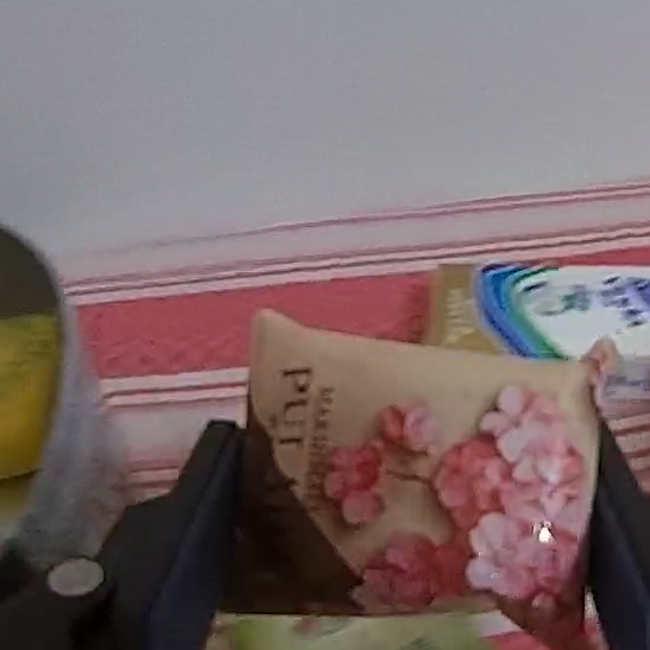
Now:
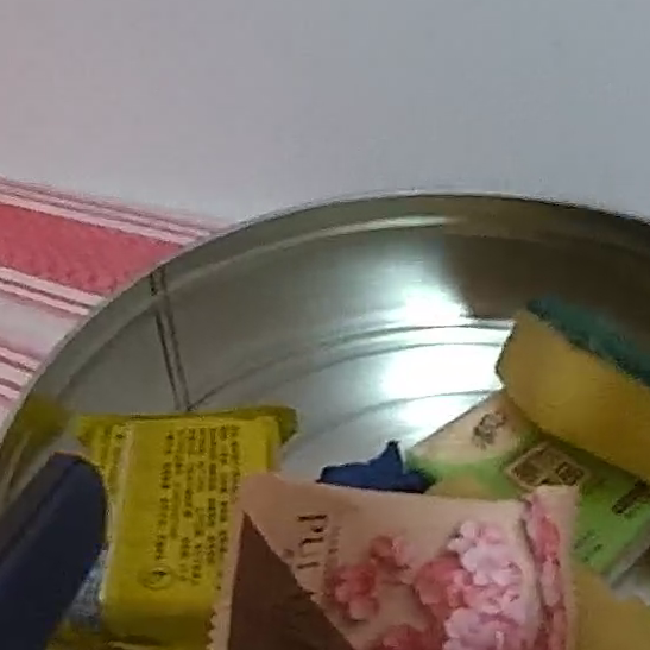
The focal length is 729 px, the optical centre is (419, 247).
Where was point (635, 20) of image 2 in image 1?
out of view
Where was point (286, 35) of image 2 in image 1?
out of view
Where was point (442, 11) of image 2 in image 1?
out of view
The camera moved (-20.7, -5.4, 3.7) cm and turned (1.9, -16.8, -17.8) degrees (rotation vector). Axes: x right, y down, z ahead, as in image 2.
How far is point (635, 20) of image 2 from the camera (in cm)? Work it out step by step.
Match in image 1: out of view, so can't triangulate
Estimated depth ~ 29.6 cm
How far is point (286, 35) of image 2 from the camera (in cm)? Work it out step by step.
Match in image 1: out of view, so can't triangulate
Estimated depth ~ 33.8 cm
